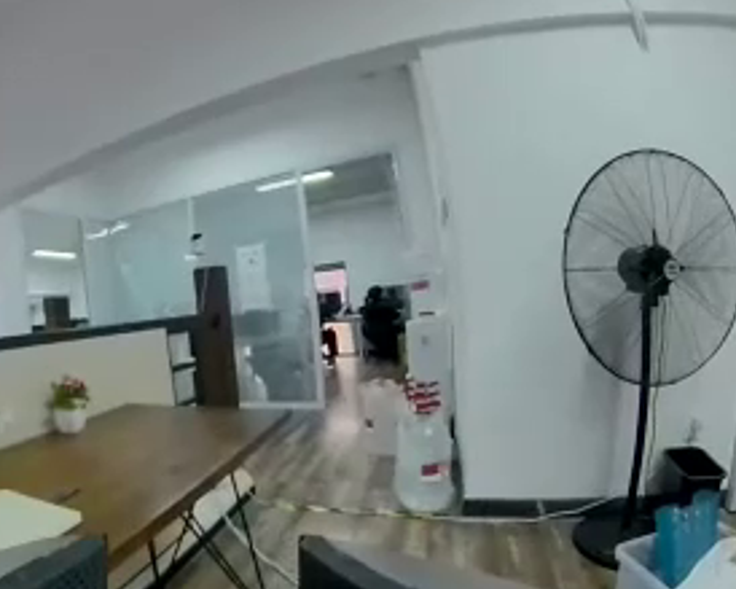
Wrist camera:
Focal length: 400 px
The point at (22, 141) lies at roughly 227 cm from the camera.
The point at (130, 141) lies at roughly 218 cm from the camera.
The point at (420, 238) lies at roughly 377 cm from the camera.
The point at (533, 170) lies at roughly 180 cm from the camera.
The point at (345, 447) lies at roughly 275 cm from the camera.
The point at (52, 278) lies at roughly 351 cm from the camera.
